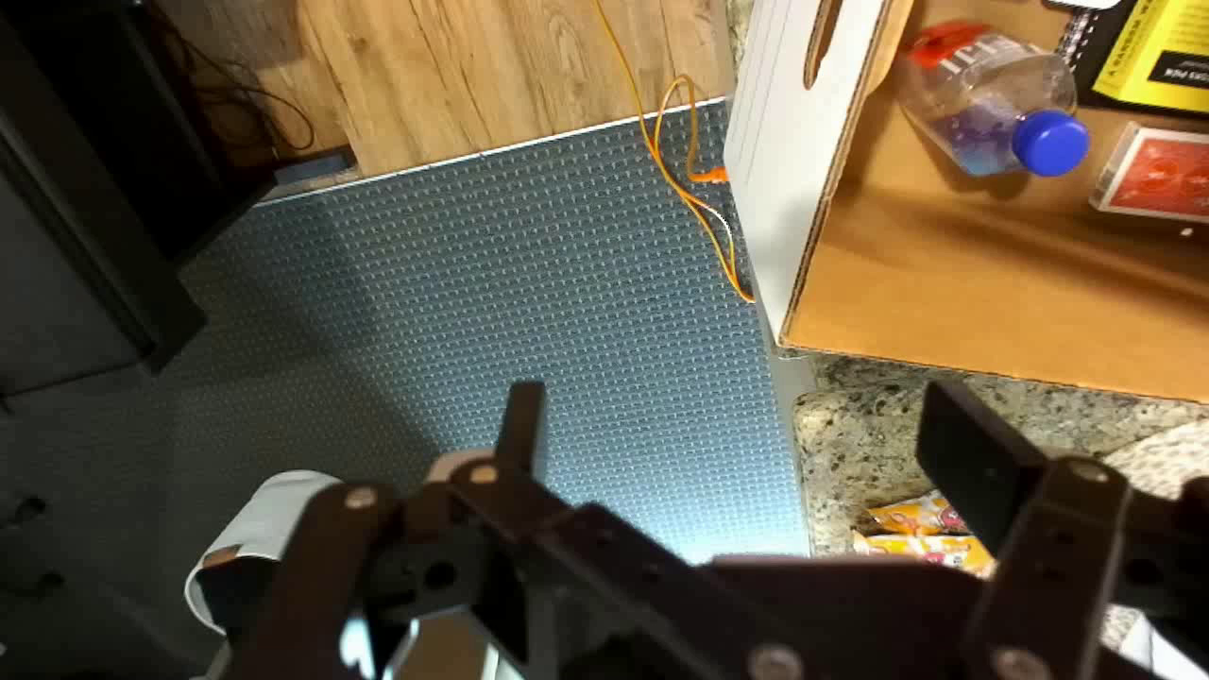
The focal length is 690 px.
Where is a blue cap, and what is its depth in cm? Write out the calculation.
Location: (1051, 140)
Edges: (1019, 124), (1080, 161)
Span in the image = sqrt((1080 - 1019)**2 + (161 - 124)**2) = 71 px
Physical span ~ 3.5 cm
Distance = focal length * physical span / span in the image = 690 * 3.5 / 71 = 34.0 cm
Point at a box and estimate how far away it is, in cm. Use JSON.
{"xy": [938, 267], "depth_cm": 42.2}
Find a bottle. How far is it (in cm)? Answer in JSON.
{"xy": [984, 83], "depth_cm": 38.2}
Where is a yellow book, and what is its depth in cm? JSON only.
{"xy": [1156, 67], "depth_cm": 45.5}
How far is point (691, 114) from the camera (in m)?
1.25
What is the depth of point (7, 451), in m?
1.75
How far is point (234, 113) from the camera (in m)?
1.28
